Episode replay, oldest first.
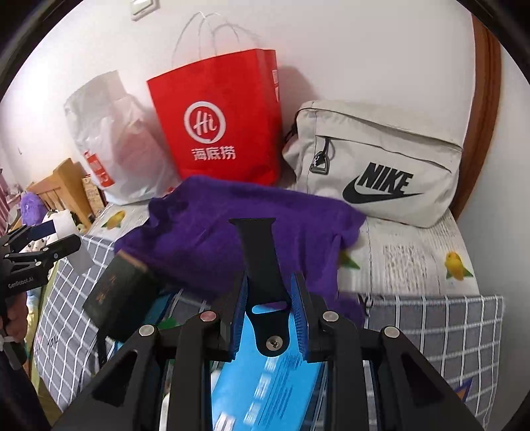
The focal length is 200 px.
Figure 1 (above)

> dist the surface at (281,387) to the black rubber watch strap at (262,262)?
11.7 centimeters
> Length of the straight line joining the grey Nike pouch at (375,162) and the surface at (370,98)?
18.6 centimeters
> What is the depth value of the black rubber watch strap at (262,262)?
12.4 centimeters
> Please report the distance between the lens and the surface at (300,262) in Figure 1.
28.0 centimeters
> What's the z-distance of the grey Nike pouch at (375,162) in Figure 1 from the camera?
28.1 centimeters
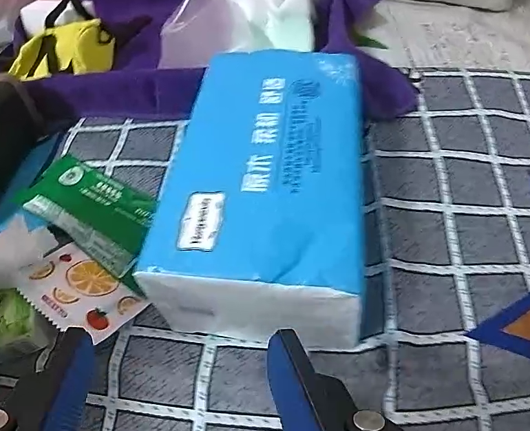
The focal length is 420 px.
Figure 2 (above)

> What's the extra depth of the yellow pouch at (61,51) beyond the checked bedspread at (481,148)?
8.5 centimeters
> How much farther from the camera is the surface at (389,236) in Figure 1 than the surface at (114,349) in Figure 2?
11.7 centimeters
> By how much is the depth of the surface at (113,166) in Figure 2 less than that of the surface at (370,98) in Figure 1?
6.3 centimeters
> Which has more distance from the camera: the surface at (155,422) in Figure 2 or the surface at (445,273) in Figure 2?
The surface at (445,273) in Figure 2
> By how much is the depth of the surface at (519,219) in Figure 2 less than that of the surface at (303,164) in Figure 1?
12.8 centimeters
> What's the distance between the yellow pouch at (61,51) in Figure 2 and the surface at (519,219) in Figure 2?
38.5 centimeters
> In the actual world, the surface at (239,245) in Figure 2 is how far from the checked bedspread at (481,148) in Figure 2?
18.9 centimeters
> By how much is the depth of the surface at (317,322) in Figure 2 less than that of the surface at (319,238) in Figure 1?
14.1 centimeters
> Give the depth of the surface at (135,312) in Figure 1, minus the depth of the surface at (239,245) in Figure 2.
6.6 centimeters
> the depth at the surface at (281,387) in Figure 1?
13.4 centimeters
